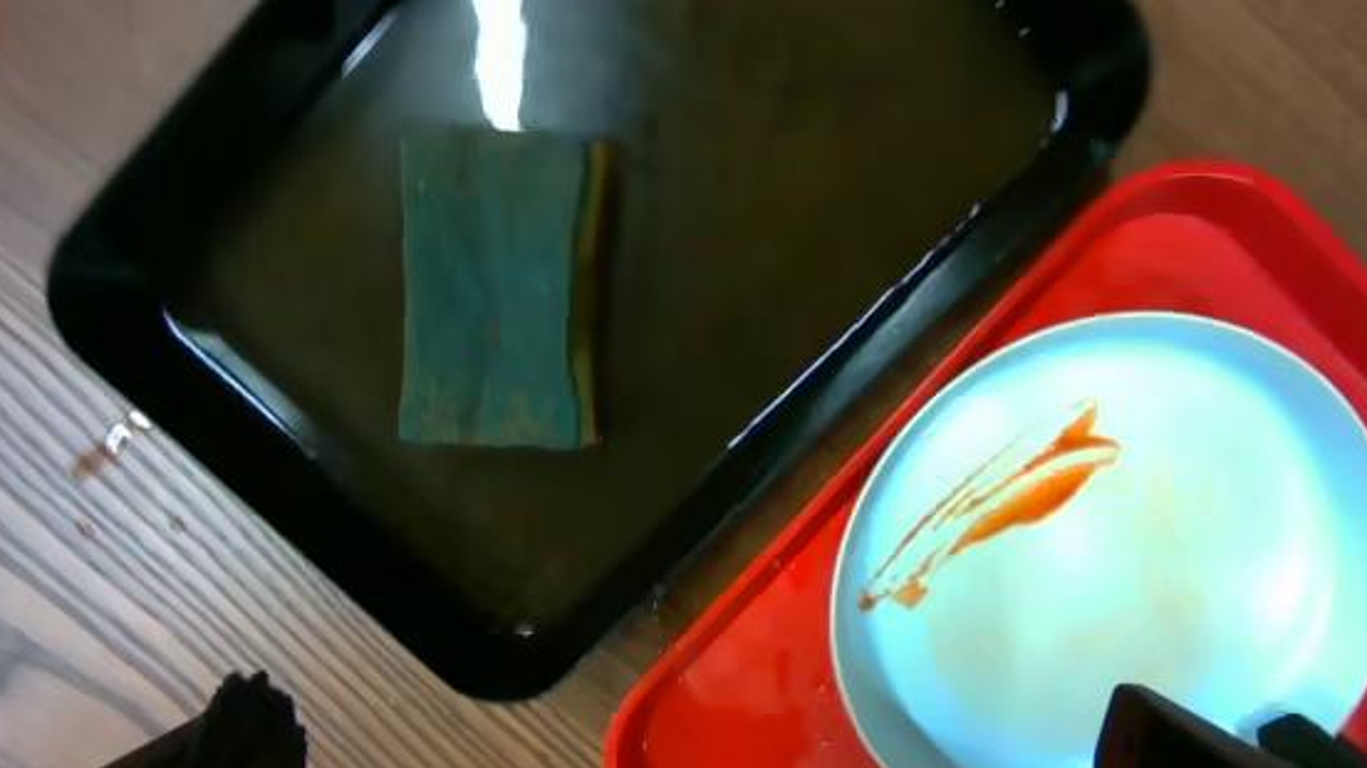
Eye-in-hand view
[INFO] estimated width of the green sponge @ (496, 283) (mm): 53
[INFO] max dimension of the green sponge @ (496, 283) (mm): 92
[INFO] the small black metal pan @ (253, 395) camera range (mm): 259
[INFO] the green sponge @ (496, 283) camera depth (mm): 236
